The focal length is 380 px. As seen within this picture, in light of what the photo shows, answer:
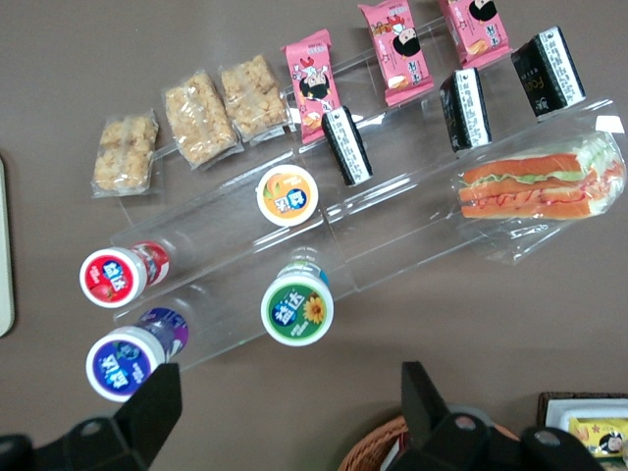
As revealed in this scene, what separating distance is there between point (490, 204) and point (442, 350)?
0.900ft

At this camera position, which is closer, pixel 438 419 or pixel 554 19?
pixel 438 419

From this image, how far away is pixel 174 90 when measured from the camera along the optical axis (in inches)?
18.58

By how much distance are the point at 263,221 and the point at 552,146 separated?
339 mm

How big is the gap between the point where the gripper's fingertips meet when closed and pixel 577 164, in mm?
229

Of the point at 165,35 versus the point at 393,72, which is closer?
the point at 393,72

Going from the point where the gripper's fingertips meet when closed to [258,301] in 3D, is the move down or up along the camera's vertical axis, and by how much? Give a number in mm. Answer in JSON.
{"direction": "down", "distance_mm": 37}

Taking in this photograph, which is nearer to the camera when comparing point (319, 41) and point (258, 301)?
point (319, 41)

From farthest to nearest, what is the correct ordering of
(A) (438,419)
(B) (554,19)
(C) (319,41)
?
(B) (554,19)
(C) (319,41)
(A) (438,419)

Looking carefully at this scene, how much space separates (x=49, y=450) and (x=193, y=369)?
1.527 feet

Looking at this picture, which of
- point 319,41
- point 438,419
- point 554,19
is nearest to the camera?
point 438,419

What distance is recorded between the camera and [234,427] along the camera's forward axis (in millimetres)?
536

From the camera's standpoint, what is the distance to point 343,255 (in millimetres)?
512

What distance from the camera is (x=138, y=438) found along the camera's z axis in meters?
0.11

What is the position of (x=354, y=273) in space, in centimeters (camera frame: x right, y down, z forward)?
(4.9, 5.0, 51.4)

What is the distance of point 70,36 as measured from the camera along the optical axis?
1.606ft

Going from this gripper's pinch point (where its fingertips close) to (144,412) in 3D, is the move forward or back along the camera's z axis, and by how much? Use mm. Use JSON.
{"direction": "back", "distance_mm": 45}

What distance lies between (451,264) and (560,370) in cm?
21.9

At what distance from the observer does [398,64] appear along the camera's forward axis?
426mm

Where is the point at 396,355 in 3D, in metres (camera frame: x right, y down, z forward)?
(0.109, 0.166, 0.525)

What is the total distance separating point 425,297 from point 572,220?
0.884ft

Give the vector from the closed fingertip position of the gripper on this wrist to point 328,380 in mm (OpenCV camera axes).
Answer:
(24, 149, 374)

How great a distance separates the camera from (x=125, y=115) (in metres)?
0.50

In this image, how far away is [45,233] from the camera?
0.51 metres

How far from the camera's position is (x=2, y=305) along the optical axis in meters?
0.51

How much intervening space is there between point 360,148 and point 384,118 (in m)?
0.16

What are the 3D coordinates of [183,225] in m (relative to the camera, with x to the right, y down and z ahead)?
(-0.181, -0.015, 0.508)
